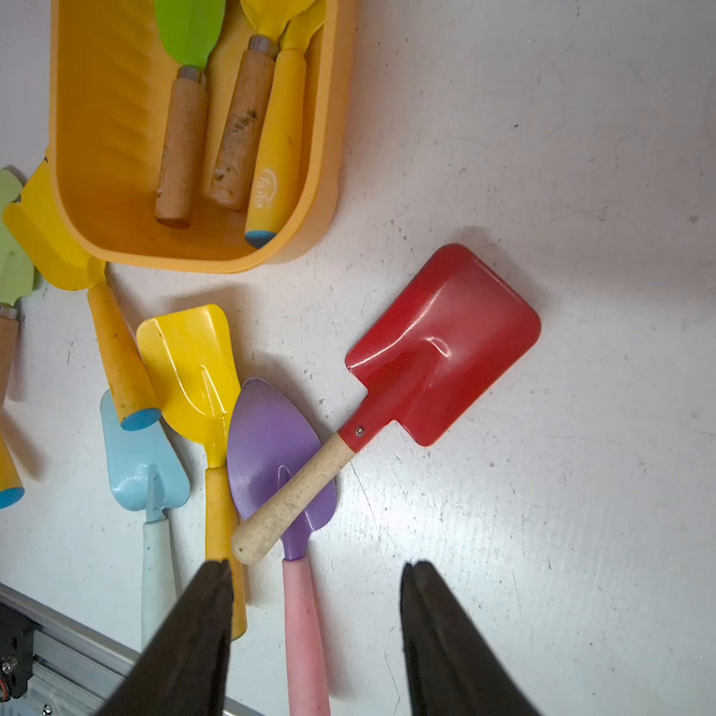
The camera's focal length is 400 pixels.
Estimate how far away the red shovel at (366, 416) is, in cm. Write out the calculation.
True span ≈ 20.2 cm
Opposite edges: (233, 550), (502, 281)
Span in pixels = √((502 - 233)² + (550 - 281)²) = 380 px
Distance = focal length × true span / span in pixels = 400 × 20.2 / 380 = 21.3 cm
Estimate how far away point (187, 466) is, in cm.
29.7
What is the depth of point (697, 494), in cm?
19.5
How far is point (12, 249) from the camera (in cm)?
32.9
